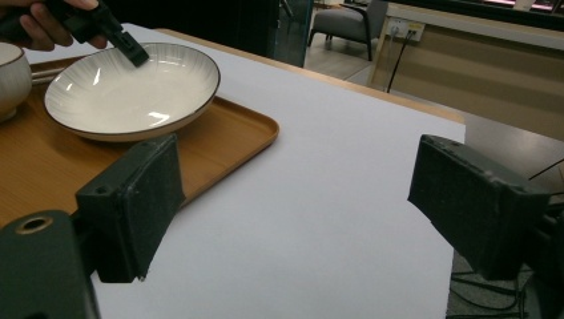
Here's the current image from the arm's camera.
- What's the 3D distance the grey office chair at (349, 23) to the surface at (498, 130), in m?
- ~1.841 metres
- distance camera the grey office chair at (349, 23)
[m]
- ~3.119 metres
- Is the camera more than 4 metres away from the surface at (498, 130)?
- No
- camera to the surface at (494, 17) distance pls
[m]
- ~1.301 metres
